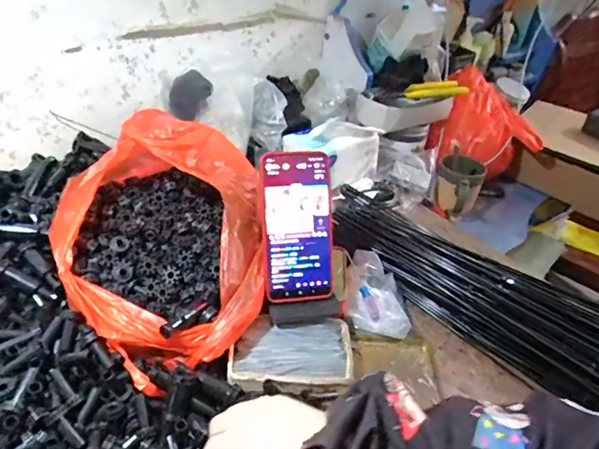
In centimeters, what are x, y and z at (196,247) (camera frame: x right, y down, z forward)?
(-11.5, 2.6, 50.7)

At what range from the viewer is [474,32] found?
47.67 inches

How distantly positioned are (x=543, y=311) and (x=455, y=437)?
0.897 feet

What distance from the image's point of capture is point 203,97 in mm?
665

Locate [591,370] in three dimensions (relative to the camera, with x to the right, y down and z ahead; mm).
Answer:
(308, 155, 478)

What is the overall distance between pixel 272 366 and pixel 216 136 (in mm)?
270

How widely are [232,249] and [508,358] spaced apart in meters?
0.345

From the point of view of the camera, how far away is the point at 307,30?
0.876 meters

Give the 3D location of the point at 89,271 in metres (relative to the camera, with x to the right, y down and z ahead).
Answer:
(-0.219, 0.049, 0.471)

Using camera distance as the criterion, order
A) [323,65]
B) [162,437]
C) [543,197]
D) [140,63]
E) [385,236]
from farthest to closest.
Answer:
[543,197] > [323,65] > [140,63] > [385,236] > [162,437]

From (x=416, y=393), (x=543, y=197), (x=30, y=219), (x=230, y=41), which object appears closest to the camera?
(x=416, y=393)

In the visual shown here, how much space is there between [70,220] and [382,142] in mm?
591

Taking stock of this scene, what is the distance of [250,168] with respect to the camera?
1.770 feet

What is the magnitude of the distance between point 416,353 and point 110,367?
33.6 centimetres

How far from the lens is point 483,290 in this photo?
0.559 metres

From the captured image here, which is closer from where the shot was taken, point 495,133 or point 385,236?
point 385,236

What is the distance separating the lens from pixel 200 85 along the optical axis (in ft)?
2.146

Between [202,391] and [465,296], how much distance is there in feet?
1.083

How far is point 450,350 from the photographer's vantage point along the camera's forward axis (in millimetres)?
551

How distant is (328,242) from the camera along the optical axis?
1.683 ft

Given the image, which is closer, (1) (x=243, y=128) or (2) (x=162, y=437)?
(2) (x=162, y=437)

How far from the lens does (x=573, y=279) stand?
1316 millimetres
